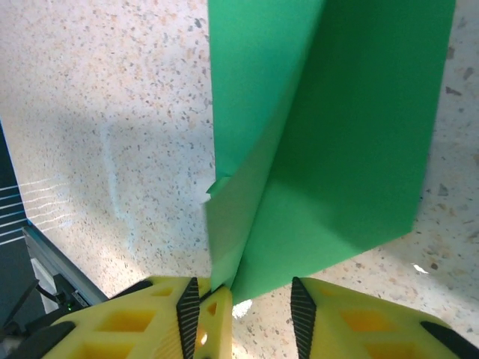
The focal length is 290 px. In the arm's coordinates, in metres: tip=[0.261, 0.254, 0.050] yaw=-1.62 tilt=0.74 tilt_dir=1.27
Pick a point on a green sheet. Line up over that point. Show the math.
Green sheet: pixel (310, 201)
Going straight down, the gripper lands at: (311, 242)
Error right in the picture ≈ -0.001 m
Error up in the picture ≈ 0.018 m
Picture right, in the arm's axes = (cos(yaw), sin(yaw)) = (cos(-1.62), sin(-1.62)) = (-0.049, -0.999)
Picture up, in the arm's axes = (-sin(yaw), cos(yaw)) = (0.999, -0.049)
Move = error right · picture right + error up · picture up = -0.001 · (-0.049, -0.999) + 0.018 · (0.999, -0.049) = (0.018, 0.000) m
Goal = tip + move = (0.261, 0.254) + (0.018, 0.000) = (0.279, 0.254) m
Distance to move = √(0.018² + 0.000²) = 0.018 m
Lined up before the move (within 0.02 m)? 0.018 < 0.02, so yes
